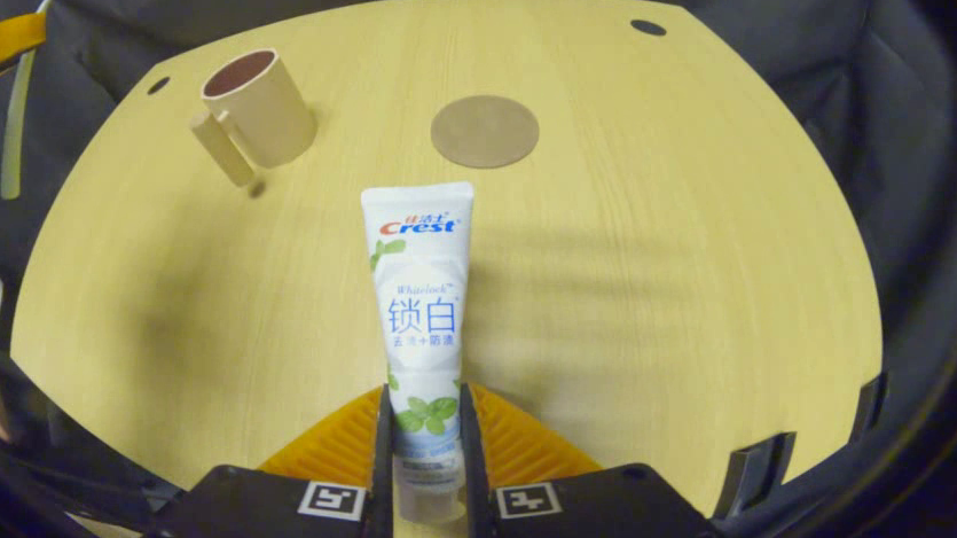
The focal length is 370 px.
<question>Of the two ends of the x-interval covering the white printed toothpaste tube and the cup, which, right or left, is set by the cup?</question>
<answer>left</answer>
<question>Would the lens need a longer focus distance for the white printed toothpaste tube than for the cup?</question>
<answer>no</answer>
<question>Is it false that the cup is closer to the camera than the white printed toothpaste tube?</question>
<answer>yes</answer>
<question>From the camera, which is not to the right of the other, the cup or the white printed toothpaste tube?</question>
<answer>the cup</answer>
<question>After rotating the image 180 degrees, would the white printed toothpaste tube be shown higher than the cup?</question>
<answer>yes</answer>
